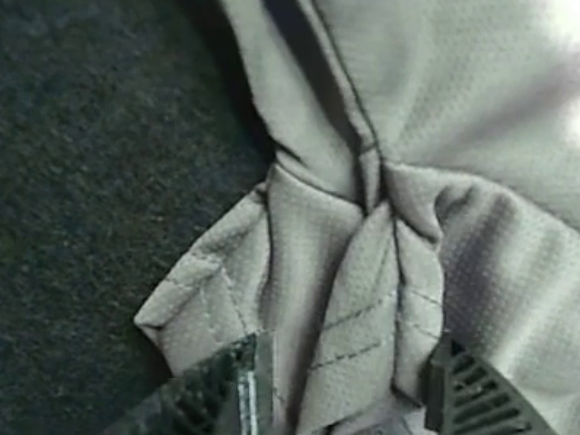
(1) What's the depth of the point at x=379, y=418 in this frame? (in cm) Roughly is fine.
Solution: 13
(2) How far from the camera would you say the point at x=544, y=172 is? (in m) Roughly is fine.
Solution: 0.12
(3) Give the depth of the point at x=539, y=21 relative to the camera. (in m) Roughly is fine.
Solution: 0.12
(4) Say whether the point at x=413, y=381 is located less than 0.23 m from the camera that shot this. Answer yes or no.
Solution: yes
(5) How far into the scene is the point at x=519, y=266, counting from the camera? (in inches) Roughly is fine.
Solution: 5
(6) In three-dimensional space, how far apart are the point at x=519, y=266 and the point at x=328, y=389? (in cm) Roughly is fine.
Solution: 4
